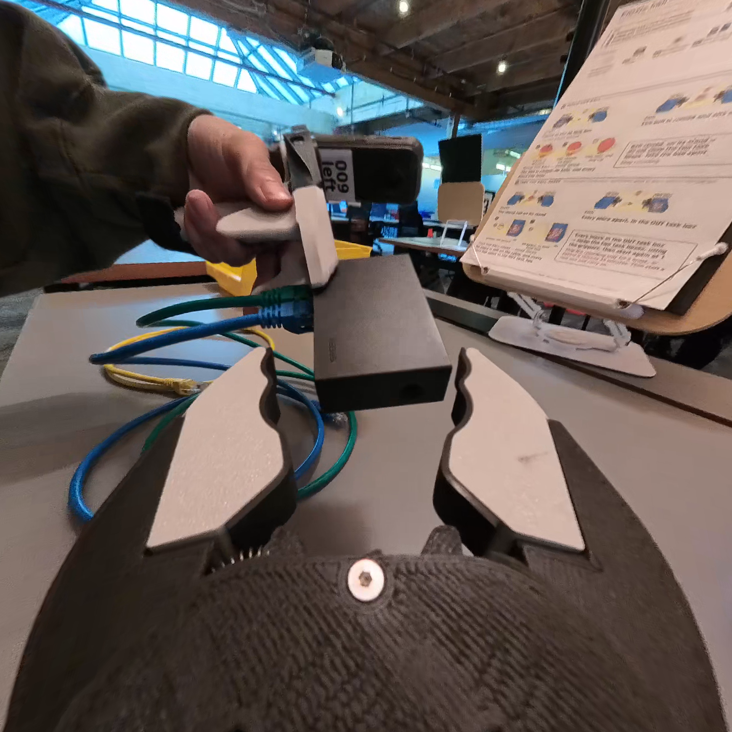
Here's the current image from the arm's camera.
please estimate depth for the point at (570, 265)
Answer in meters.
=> 0.401 meters or so.
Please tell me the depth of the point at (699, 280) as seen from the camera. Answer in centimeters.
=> 31.4 centimeters.
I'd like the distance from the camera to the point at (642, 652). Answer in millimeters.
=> I'd say 46 millimeters.
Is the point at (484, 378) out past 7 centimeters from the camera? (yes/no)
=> yes
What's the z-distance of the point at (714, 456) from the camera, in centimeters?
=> The point at (714, 456) sits about 27.9 centimeters away.
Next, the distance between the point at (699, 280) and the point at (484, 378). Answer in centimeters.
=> roughly 37.7 centimeters
